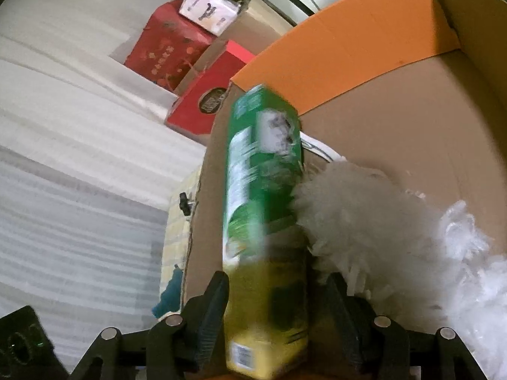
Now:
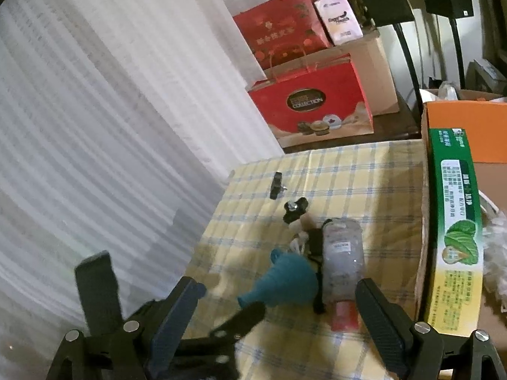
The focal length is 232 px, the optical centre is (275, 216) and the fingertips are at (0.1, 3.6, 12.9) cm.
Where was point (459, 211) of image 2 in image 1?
[240, 194]
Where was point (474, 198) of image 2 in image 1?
[259, 170]
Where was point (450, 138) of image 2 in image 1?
[244, 105]
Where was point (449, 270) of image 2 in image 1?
[232, 263]
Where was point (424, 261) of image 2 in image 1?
[195, 263]
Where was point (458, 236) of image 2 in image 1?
[238, 224]
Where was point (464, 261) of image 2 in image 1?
[244, 253]
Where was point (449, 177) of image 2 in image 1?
[235, 155]
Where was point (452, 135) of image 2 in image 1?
[247, 100]
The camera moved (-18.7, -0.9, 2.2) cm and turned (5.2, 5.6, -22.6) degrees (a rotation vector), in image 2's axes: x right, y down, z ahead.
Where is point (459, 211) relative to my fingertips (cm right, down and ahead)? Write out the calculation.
Same point in image 1: (240, 194)
Lens distortion: too large to triangulate
Depth ≈ 14.5 cm
Right of the camera ≈ 14.9 cm
Down from the camera ≈ -0.4 cm
From the fingertips = (right, down, depth) - fingertips = (14.9, -0.4, 14.5) - (0.1, 3.6, 12.9) = (14.8, -4.0, 1.6) cm
Between the fingers? no
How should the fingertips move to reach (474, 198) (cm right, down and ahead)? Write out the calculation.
Same point in image 1: (259, 170)
Lens distortion: too large to triangulate
Depth ≈ 14.1 cm
Right of the camera ≈ 16.6 cm
Down from the camera ≈ -1.5 cm
From the fingertips = (right, down, depth) - fingertips = (16.6, -1.5, 14.1) - (0.1, 3.6, 12.9) = (16.5, -5.1, 1.2) cm
Between the fingers? no
